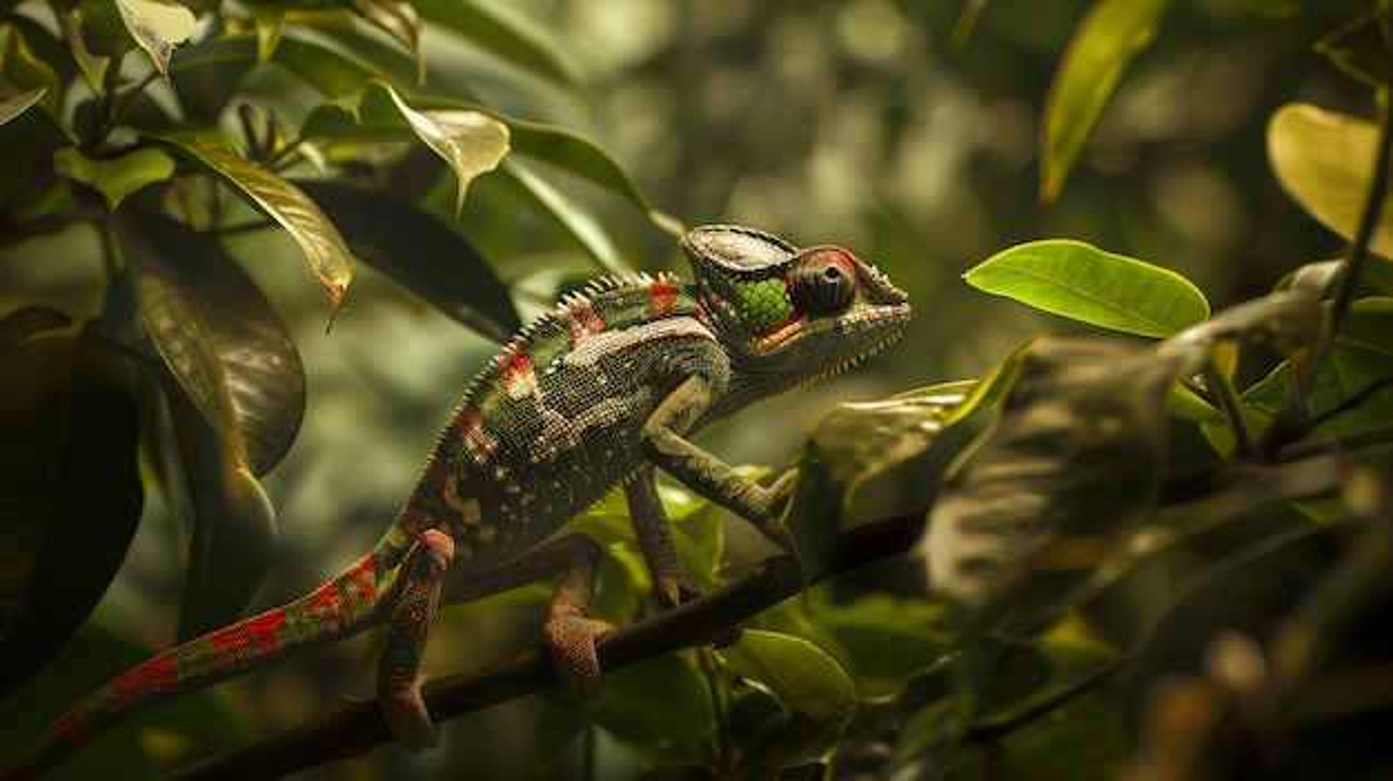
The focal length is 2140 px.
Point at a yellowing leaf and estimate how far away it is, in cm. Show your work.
Location: (279, 210)
Opposite edges: (170, 136), (352, 277)
Size in pixels = sqrt((352 - 170)**2 + (277 - 136)**2) = 230 px
True size ~ 5.0 cm
Depth = focal length * true size / size in pixels = 2140 * 5.0 / 230 = 46.5 cm
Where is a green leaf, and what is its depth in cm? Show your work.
Location: (1049, 483)
Opposite edges: (957, 626), (1135, 348)
Size in pixels = sqrt((1135 - 957)**2 + (626 - 348)**2) = 330 px
True size ~ 5.4 cm
Depth = focal length * true size / size in pixels = 2140 * 5.4 / 330 = 35.0 cm
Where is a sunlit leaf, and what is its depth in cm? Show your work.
Location: (216, 337)
Opposite edges: (139, 208), (285, 450)
Size in pixels = sqrt((285 - 139)**2 + (450 - 208)**2) = 283 px
True size ~ 6.6 cm
Depth = focal length * true size / size in pixels = 2140 * 6.6 / 283 = 49.9 cm
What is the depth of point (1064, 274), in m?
0.43
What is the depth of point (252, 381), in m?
0.49
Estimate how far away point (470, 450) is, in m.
0.50
